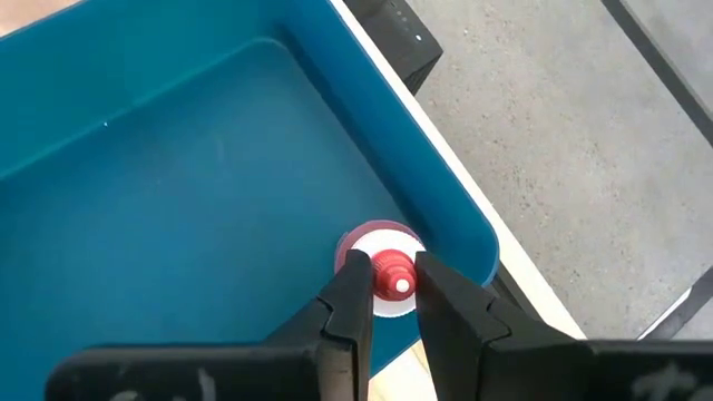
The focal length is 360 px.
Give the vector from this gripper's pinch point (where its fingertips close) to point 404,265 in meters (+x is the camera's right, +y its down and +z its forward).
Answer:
(0.003, -0.001, -0.009)

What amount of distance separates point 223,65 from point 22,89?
0.09 m

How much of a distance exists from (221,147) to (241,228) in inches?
1.88

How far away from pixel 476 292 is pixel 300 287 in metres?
0.14

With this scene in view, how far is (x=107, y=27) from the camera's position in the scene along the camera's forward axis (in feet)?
0.49

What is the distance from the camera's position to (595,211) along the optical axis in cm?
122.3

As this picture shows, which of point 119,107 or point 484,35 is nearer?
point 119,107

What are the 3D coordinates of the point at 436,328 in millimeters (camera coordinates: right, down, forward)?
(18, 29, 83)

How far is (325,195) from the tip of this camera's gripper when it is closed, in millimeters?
107

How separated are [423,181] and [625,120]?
1493 millimetres

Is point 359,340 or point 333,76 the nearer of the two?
point 359,340

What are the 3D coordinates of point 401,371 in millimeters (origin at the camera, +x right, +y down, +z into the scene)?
(25, 96, 206)

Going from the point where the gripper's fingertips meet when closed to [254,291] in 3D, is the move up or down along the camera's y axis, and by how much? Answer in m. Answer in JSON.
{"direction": "down", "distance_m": 0.029}

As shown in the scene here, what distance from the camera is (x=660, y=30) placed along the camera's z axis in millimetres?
1391

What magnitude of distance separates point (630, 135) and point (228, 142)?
1530mm

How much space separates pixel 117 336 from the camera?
0.18 m

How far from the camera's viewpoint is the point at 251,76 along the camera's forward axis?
0.21 metres

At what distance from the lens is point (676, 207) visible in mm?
1277

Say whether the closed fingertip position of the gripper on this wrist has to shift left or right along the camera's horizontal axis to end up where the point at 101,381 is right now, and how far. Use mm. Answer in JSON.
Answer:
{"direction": "left", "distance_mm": 36}

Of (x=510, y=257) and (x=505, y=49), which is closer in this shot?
(x=510, y=257)

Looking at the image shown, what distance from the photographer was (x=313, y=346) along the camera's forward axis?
0.04 meters

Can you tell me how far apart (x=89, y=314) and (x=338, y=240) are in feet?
0.43

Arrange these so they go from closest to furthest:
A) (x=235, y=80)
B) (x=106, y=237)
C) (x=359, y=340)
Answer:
1. (x=359, y=340)
2. (x=106, y=237)
3. (x=235, y=80)

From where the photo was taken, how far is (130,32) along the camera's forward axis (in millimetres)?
159

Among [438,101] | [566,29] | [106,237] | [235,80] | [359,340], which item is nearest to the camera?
[359,340]

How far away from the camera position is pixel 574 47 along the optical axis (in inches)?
51.89

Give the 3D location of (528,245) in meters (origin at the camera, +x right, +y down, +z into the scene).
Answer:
(0.554, 0.138, 1.168)
